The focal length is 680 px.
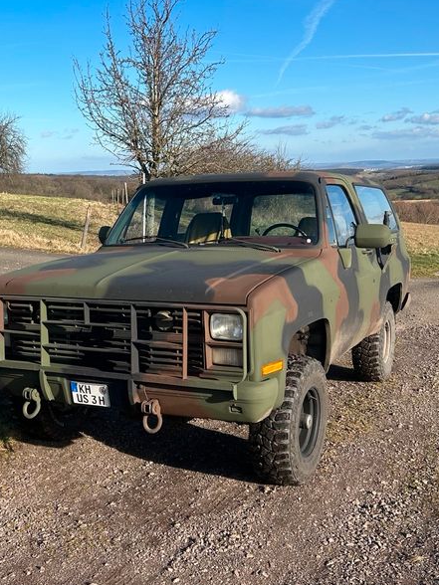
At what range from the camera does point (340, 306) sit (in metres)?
4.98

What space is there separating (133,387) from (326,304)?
150cm

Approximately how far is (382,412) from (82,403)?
9.61ft

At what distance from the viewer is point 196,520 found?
3.83m

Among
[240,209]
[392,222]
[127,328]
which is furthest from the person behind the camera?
[392,222]

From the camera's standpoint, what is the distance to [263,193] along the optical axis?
5.38m

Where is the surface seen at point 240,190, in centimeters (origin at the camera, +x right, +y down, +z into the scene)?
(16, -81, 542)

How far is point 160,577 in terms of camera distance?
10.7 feet

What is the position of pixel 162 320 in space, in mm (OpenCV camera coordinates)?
(-320, 159, 3818)

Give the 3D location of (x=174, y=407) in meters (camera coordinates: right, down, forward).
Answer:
(-0.25, 0.64, 3.81)

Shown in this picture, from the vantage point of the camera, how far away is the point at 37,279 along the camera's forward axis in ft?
14.2

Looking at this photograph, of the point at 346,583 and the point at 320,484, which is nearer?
the point at 346,583

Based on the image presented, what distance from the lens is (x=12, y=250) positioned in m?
16.5

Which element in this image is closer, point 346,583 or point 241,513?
point 346,583

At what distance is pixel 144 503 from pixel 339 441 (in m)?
1.78

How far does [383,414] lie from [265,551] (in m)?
2.60

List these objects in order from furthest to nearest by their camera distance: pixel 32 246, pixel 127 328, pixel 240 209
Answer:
1. pixel 32 246
2. pixel 240 209
3. pixel 127 328

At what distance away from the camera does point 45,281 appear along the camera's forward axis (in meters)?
4.25

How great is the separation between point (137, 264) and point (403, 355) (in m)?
4.53

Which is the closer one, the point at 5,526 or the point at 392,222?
the point at 5,526

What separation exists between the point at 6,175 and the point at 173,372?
53487 mm

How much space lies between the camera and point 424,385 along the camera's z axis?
6759 mm

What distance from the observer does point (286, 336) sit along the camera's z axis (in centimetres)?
394
